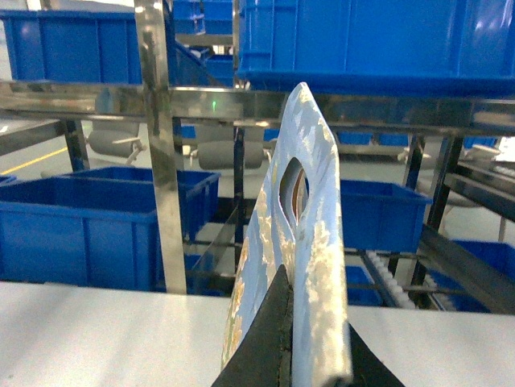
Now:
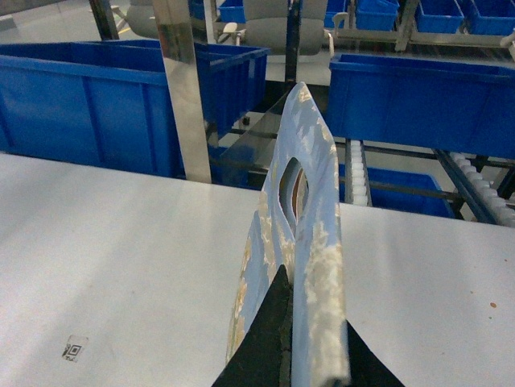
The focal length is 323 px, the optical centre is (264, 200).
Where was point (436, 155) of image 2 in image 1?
[358, 252]
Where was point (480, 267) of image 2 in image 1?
[378, 338]
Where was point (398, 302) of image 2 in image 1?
hidden
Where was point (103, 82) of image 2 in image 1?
[99, 221]
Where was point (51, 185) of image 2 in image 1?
[53, 306]
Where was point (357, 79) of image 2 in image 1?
hidden
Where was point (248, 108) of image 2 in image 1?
[205, 222]
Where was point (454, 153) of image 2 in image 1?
[368, 251]
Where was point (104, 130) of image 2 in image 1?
[94, 256]
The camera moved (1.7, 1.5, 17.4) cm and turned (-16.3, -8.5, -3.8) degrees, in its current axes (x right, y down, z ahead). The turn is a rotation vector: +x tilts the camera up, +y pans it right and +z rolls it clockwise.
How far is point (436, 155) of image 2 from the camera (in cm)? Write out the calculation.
Same point in image 1: (358, 252)
Lens distortion: small
Without the rotation = (358, 252) rotated by (16.3, 8.5, 3.8) degrees = (411, 168)
Disparity in x = 411 − 436 = -25 px
Pixels from centre = 411 − 264 = 147 px
Depth = (focal length × move right − pixels from centre × move ahead) ÷ disparity = (323 × 1.7 − 147 × 17.4) ÷ (-25) = (549.1 − 2557.8) ÷ (-25) = -2008.7 ÷ (-25) = 80.3 cm
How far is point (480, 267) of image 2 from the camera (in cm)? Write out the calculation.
Same point in image 1: (378, 338)
Lens distortion: small
Without the rotation = (378, 338) rotated by (16.3, 8.5, 3.8) degrees = (417, 252)
Disparity in x = 417 − 480 = -63 px
Pixels from centre = 417 − 264 = 153 px
Depth = (focal length × move right − pixels from centre × move ahead) ÷ disparity = (323 × 1.7 − 153 × 17.4) ÷ (-63) = (549.1 − 2662.2) ÷ (-63) = -2113.1 ÷ (-63) = 33.5 cm
